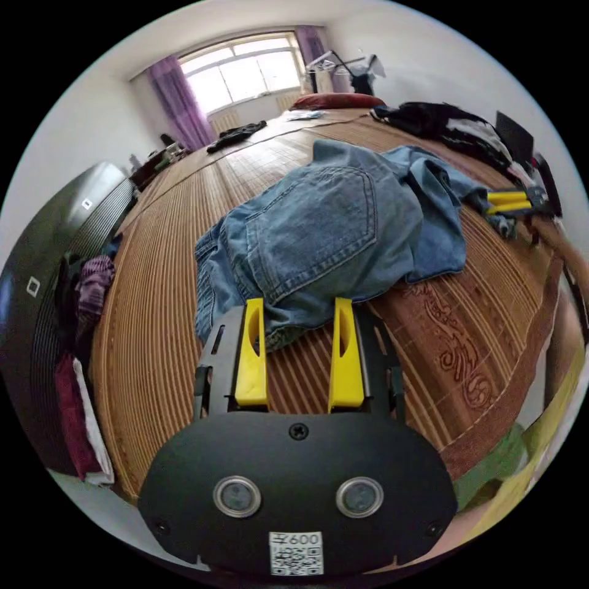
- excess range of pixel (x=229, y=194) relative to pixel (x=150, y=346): 0.168 metres
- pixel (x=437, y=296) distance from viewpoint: 0.174 metres
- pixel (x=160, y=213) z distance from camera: 0.476 metres
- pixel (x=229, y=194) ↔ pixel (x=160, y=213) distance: 0.334 metres
